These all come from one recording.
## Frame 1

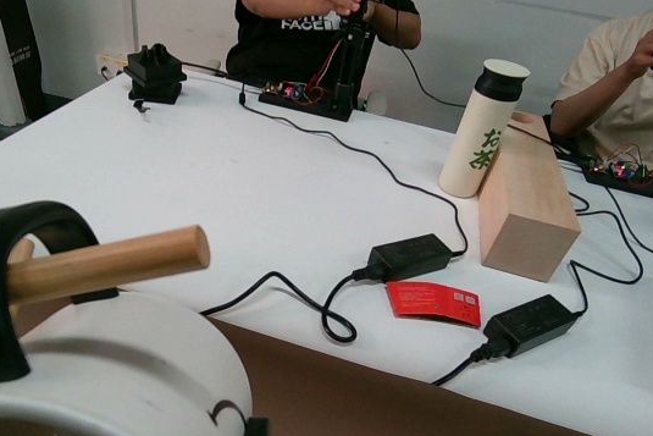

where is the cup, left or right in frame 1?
left
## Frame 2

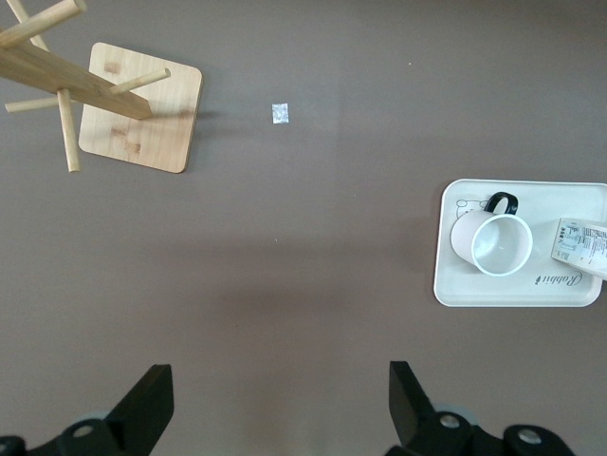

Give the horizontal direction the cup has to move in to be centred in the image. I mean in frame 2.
left
